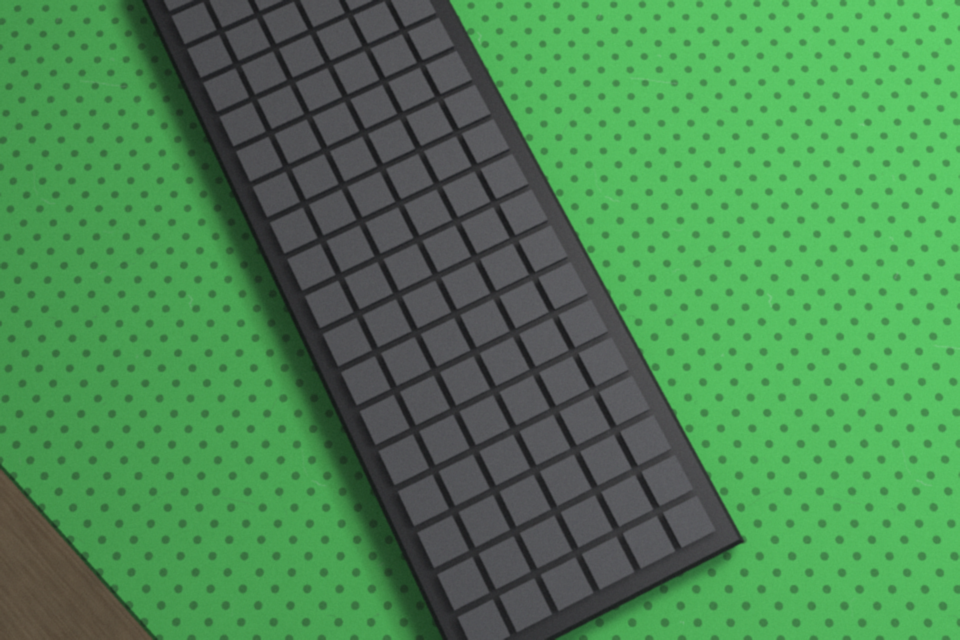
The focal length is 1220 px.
Input: What's the as-the-crow-flies distance from point (932,353) to the keyboard at (447,310)?
Output: Approx. 215mm.
Input: What depth does the camera see point (312,182) at?
Output: Approx. 545mm.
Input: depth from camera for the keyboard at (447,310)
Output: Approx. 528mm.
Input: How far is point (292,42) from me, looking through this camera?
Output: Approx. 566mm.
Input: Checking: how far is point (419,427) from my camera right now?
Output: Approx. 518mm.
